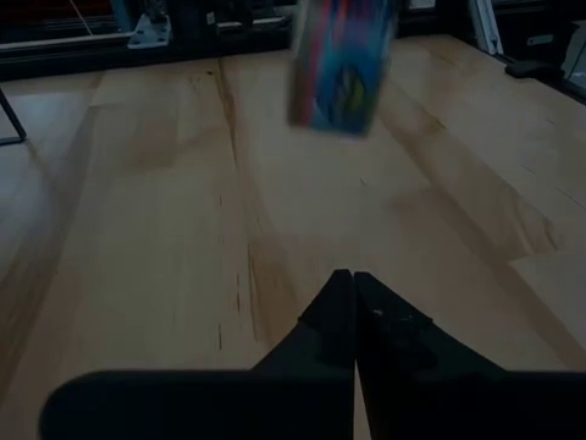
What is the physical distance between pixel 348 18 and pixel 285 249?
12.4 centimetres

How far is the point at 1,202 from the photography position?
11.45 inches

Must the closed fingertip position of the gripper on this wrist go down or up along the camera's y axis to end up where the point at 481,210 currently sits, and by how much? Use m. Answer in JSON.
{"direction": "up", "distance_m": 0.026}

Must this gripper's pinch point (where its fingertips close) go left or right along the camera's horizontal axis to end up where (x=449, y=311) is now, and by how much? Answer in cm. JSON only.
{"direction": "right", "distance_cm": 5.8}

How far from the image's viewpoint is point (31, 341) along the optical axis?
0.195 metres

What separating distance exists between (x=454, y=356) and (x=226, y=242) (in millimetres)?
190

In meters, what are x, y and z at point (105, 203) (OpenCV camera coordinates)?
(-0.127, -0.011, 0.280)

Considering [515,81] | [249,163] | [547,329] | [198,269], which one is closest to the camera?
[547,329]

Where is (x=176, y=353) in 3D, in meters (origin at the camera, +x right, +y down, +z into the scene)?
(-0.052, 0.061, 0.183)

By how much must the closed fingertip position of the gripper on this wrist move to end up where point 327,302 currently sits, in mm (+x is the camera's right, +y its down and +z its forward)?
(-11, -3, -26)

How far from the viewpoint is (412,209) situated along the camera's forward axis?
0.821 ft

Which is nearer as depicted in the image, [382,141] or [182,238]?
[182,238]

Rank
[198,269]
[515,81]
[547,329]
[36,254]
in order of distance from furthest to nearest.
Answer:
[515,81] → [36,254] → [198,269] → [547,329]

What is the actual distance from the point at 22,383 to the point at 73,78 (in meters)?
0.411

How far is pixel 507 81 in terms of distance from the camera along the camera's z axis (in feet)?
1.332

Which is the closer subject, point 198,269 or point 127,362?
point 127,362

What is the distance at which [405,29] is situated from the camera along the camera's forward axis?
542mm

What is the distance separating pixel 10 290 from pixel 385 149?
0.850ft

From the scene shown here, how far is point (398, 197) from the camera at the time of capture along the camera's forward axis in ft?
0.855

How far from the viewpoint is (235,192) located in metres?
0.280

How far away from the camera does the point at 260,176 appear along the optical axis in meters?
0.293

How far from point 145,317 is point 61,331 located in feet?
0.129

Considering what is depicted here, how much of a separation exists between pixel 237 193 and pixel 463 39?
0.428 metres

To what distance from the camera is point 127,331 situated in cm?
19.4

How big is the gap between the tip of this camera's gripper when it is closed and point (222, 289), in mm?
118

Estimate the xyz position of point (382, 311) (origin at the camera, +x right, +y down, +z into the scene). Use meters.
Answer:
(0.018, 0.018, 0.078)

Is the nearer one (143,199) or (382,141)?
(143,199)
